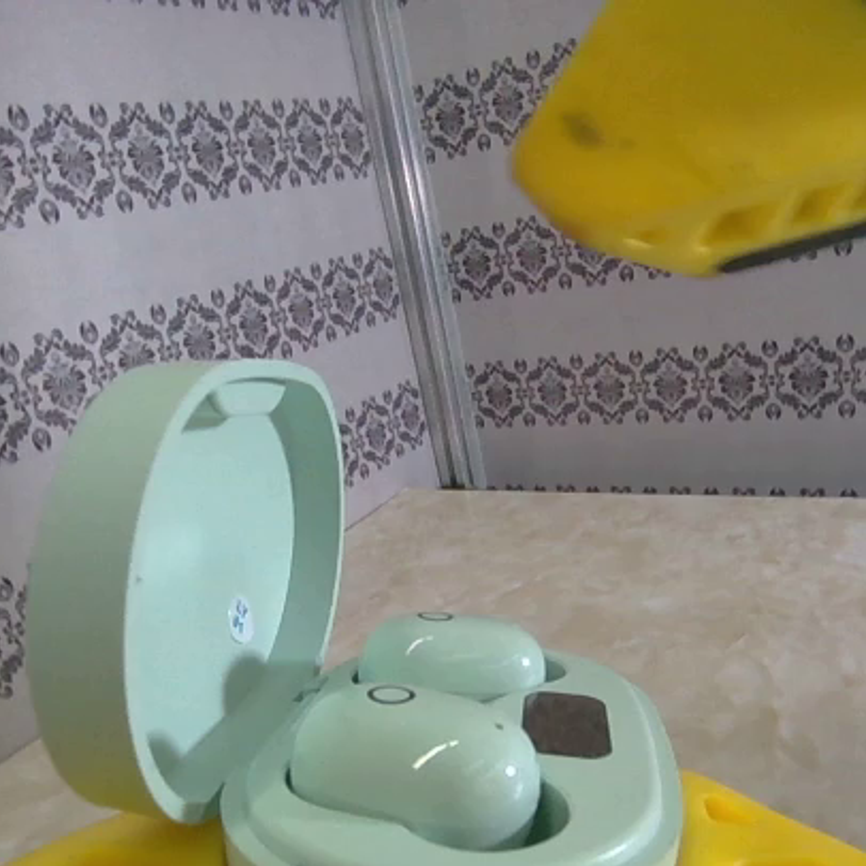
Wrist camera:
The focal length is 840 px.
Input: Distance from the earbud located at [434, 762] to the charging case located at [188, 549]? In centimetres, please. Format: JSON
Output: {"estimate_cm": 3}
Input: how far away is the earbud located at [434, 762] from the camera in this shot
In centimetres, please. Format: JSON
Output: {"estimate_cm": 6}
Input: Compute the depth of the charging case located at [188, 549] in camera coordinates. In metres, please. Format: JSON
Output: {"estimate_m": 0.08}
